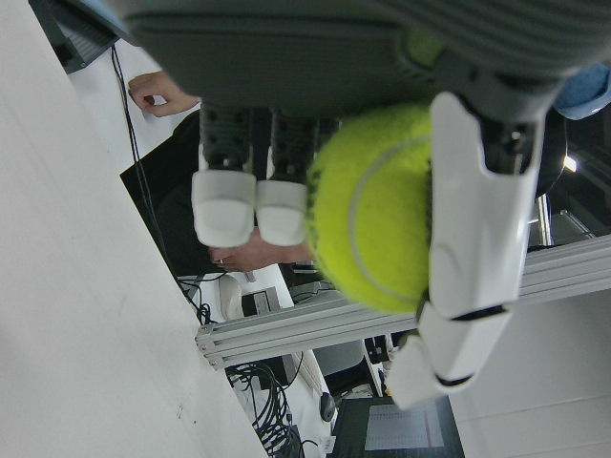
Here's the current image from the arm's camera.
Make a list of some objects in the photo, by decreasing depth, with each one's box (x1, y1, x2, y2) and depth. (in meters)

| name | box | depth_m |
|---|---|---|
| black computer mouse | [320, 392, 335, 422] | 1.598 |
| computer monitor | [327, 397, 465, 458] | 1.217 |
| black cable bundle | [225, 363, 302, 457] | 0.939 |
| computer monitor | [29, 0, 117, 73] | 0.616 |
| aluminum profile beam | [196, 236, 611, 368] | 0.547 |

